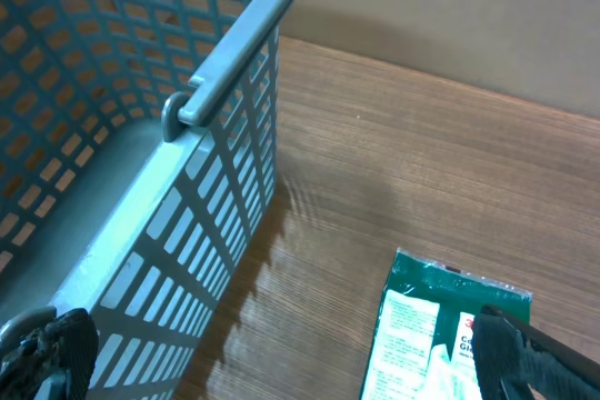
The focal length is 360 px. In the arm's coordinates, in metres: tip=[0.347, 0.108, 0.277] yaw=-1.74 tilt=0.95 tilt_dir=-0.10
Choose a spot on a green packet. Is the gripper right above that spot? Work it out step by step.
Green packet: at (421, 361)
Spot straight below the gripper: (312, 376)
Offset right in the image ≈ 0.101 m
Offset up in the image ≈ 0.012 m
Image right, in the arm's axes = (cos(yaw), sin(yaw)) = (cos(-1.74), sin(-1.74)) = (-0.168, -0.986)
Image up, in the arm's axes = (-sin(yaw), cos(yaw)) = (0.986, -0.168)
Move = offset right · image right + offset up · image up = 0.101 · (-0.168, -0.986) + 0.012 · (0.986, -0.168) = (-0.005, -0.102) m
Goal = tip + move = (0.347, 0.108) + (-0.005, -0.102) = (0.342, 0.006) m
Length of the move = √((-0.005)² + (-0.102)²) = 0.102 m
Lined up (within 0.02 m)? 0.102 ≥ 0.02, so no
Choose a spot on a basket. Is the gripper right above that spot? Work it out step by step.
Basket: at (102, 111)
Spot straight below the gripper: (312, 376)
Offset right in the image ≈ -0.248 m
Offset up in the image ≈ 0.291 m
Image right, in the arm's axes = (cos(yaw), sin(yaw)) = (cos(-1.74), sin(-1.74)) = (-0.168, -0.986)
Image up, in the arm's axes = (-sin(yaw), cos(yaw)) = (0.986, -0.168)
Move = offset right · image right + offset up · image up = -0.248 · (-0.168, -0.986) + 0.291 · (0.986, -0.168) = (0.329, 0.196) m
Goal = tip + move = (0.347, 0.108) + (0.329, 0.196) = (0.676, 0.304) m
Length of the move = √(0.329² + 0.196²) = 0.383 m
Lined up (within 0.02 m)? 0.383 ≥ 0.02, so no
